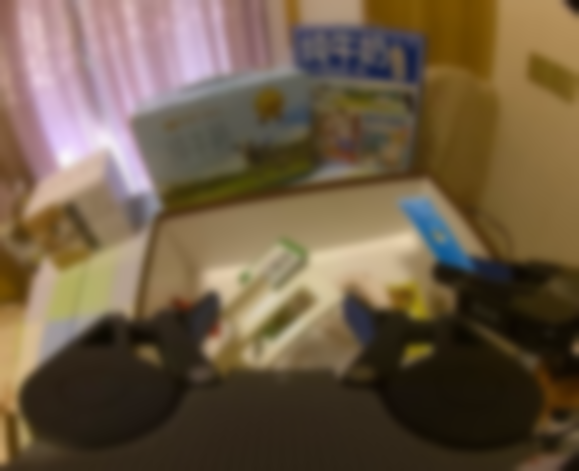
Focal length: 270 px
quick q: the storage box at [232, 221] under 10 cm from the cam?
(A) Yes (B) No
B
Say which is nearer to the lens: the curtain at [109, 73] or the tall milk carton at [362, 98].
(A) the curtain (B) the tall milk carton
B
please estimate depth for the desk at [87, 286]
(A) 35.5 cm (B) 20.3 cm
A
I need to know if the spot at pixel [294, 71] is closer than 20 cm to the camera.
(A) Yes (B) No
B
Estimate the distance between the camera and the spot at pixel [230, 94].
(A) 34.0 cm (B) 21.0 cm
A
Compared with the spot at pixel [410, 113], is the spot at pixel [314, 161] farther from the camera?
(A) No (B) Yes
B
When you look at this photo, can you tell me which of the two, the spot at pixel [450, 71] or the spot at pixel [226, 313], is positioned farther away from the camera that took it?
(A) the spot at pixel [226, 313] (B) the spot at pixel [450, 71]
B
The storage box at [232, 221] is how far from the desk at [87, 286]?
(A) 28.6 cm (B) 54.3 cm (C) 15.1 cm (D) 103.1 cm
A
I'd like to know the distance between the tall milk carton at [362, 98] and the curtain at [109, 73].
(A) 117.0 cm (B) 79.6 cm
A
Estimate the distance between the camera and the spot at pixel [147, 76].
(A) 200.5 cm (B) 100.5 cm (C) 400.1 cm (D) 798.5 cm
B
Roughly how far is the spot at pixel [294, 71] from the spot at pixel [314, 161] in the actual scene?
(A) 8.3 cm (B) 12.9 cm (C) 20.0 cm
C
